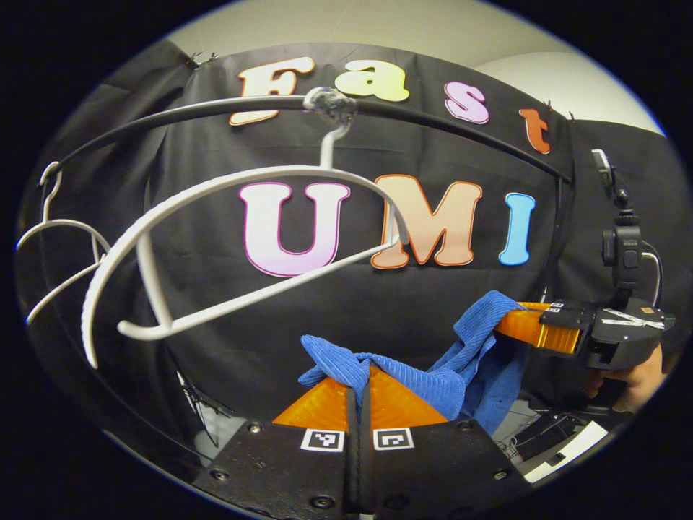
Determine whether the spot at (425, 100) is positioned farther from the camera than the curved black rail at (445, 123).
Yes.
Work out how far the spot at (234, 365) is from the camera's viewpoint. In centimeters, please.
70.9 cm.
Estimate depth: the spot at (212, 235). In centimeters, please.
62.8 cm.
how far away is the spot at (393, 324) from the curved black rail at (445, 123)
In centimeters, please.
66.2 cm.
Work out how far the spot at (365, 242) is from the camera's viewpoint. In centimeters, please.
67.5 cm.
How far is the spot at (365, 242) away from the spot at (234, 365), in centimeters?
70.0 cm.
what depth is the spot at (393, 324) at
In centimeters, please.
71.2 cm.
How far is the spot at (164, 269) from where the picture was taken, in centimeters?
59.4 cm.
